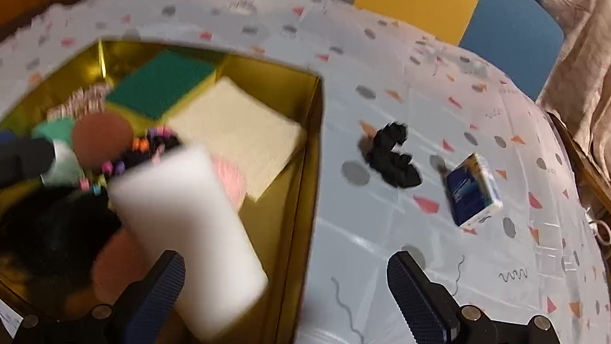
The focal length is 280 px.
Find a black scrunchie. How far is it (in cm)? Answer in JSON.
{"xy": [393, 156], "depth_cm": 27.6}
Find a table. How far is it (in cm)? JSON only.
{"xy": [379, 267], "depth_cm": 20.8}
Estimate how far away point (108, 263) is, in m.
0.127
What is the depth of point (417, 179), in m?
0.266
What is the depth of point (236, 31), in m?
0.414
